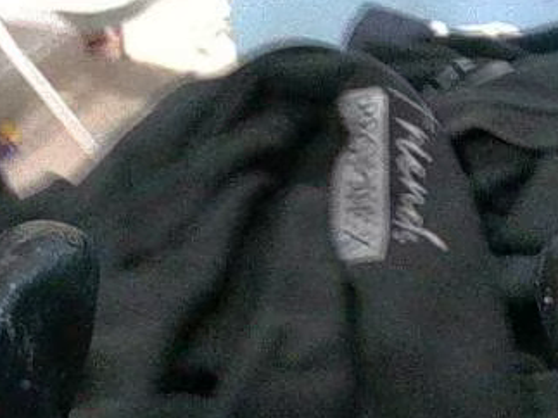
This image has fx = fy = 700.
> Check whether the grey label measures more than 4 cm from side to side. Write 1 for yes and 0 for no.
0
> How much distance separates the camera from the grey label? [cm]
21.4 cm
